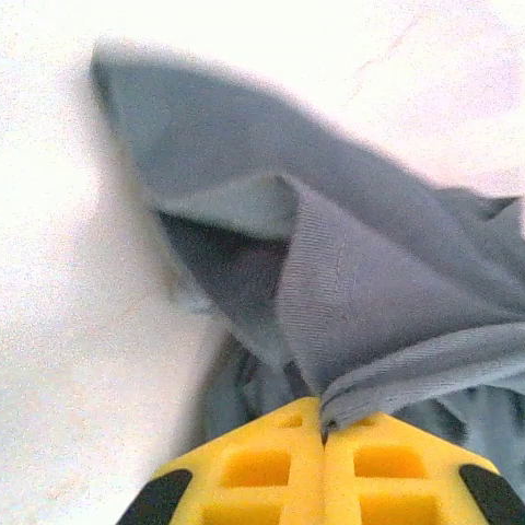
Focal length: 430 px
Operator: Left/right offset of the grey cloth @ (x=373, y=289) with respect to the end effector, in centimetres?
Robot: 1.2 to the right
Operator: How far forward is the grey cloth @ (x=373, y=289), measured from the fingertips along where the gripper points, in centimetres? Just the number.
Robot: 2.9
